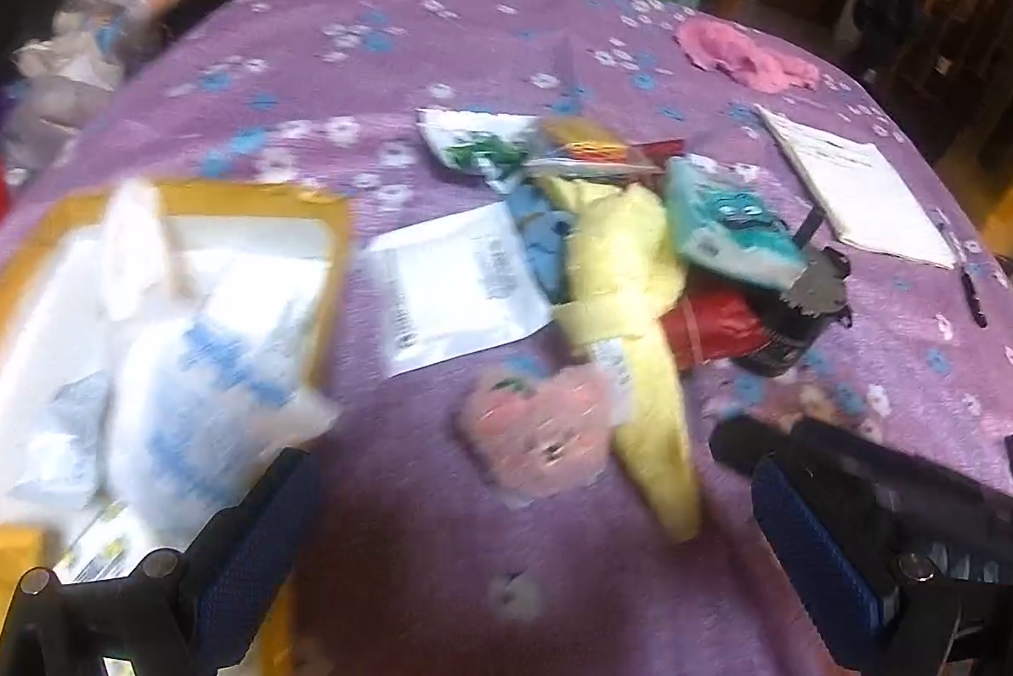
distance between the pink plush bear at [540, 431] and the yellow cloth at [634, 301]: 0.062 m.
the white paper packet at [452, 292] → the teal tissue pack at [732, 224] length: 0.128 m.
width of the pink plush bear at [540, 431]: 0.056 m.
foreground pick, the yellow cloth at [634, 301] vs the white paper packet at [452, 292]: The yellow cloth.
